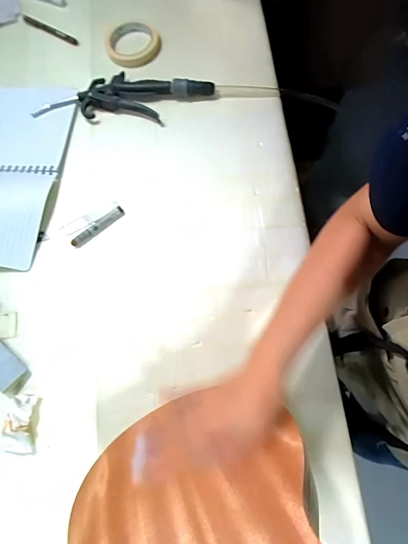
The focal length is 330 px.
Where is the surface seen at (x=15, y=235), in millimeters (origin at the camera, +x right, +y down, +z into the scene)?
(-296, -57, 513)

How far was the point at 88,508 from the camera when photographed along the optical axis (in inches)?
12.33

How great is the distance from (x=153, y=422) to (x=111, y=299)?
8.04 inches

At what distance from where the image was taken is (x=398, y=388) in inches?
16.16

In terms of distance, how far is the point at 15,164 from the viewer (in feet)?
1.80

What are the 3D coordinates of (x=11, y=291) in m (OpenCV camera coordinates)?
(-0.294, 0.029, 0.501)

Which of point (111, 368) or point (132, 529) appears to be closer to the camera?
point (132, 529)

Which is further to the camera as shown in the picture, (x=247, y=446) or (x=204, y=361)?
(x=204, y=361)

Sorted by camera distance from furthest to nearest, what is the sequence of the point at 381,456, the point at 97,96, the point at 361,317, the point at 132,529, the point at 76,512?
the point at 381,456
the point at 97,96
the point at 361,317
the point at 76,512
the point at 132,529

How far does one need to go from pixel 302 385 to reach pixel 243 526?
0.20 metres

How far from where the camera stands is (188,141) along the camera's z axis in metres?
0.57

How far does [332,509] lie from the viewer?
0.40m

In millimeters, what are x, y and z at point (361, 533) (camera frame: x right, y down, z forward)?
(188, 312, 392)

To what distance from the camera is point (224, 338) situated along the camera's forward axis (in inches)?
18.25

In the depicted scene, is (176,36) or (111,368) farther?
(176,36)

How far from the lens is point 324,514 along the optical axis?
399mm

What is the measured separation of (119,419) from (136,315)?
14.3cm

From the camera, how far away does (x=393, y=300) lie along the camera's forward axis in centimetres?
41.6

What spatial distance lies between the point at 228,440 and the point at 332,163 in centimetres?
130.2

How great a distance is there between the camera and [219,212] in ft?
1.74

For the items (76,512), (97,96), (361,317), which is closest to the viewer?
(76,512)

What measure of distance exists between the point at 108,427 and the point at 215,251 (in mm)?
288

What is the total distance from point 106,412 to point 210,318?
18.9cm
